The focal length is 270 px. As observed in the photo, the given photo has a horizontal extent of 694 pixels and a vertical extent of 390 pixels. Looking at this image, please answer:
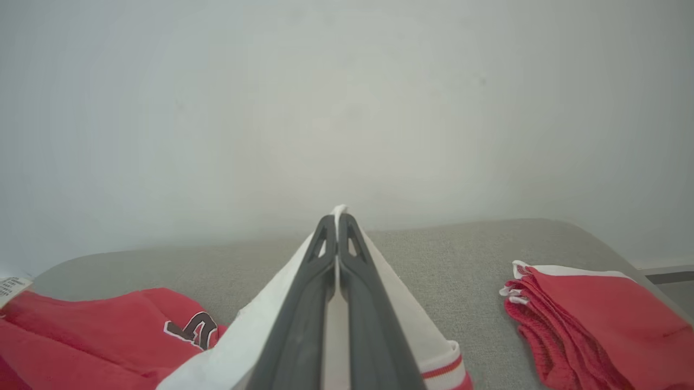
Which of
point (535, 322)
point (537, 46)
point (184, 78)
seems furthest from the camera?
point (184, 78)

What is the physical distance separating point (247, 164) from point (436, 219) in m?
0.426

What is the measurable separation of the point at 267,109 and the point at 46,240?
77.7cm

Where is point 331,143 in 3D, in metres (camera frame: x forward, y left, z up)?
(0.531, 0.032, 0.144)

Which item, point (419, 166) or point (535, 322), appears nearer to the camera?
point (535, 322)

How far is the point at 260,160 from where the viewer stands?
1.839ft

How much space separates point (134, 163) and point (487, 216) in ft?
2.589

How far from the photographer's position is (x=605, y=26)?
397mm

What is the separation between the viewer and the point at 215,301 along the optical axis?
0.359 m

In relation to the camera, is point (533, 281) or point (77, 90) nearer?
point (533, 281)

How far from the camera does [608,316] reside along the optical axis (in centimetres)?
21.9

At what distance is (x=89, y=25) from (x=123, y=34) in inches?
2.80

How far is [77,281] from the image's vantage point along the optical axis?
1.535 feet

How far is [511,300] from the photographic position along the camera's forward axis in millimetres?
264

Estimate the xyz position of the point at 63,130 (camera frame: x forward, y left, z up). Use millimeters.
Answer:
(566, 634, 191)

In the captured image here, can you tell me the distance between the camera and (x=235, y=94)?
503 mm

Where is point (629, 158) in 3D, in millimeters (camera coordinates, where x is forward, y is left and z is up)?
(492, -543, 110)

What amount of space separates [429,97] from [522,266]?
331 millimetres

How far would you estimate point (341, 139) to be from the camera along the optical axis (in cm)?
52.4

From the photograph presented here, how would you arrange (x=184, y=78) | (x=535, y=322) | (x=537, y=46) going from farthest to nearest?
(x=184, y=78)
(x=537, y=46)
(x=535, y=322)

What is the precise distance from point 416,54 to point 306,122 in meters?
0.226

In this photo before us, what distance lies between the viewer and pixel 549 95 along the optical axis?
455 millimetres
